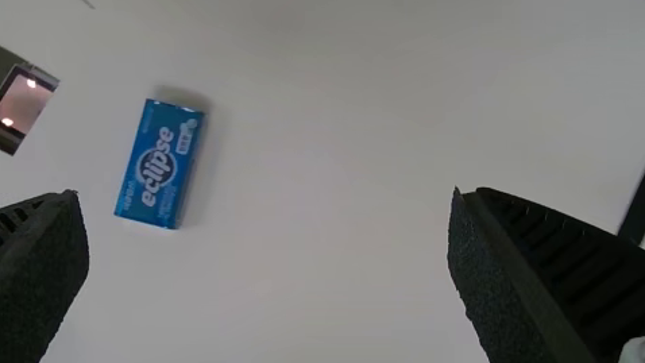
Estimate the actual length of the box at (159, 163). (Unit: cm) 7.6
Teleop here, how wide is the box at (159, 163) so I can set the jaws in cm? 3.9
Find the depth of the box at (159, 163). (Unit: cm) 33.2
